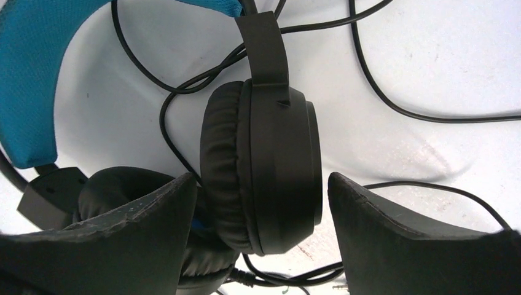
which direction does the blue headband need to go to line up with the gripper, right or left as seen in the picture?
right
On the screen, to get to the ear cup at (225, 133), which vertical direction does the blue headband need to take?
down
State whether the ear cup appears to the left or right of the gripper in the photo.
left
